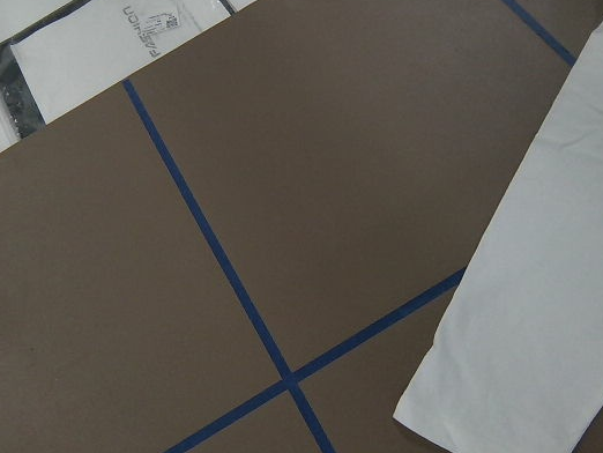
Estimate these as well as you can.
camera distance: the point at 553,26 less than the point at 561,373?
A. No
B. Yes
A
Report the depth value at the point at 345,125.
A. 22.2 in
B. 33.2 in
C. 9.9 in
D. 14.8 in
A
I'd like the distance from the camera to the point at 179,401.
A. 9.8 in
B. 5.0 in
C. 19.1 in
C
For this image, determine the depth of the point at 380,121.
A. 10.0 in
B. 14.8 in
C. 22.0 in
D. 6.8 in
C
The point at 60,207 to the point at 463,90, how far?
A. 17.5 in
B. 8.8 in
A
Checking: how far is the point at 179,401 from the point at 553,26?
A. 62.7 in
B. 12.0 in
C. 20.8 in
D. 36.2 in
C
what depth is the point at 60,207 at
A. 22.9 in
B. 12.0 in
A
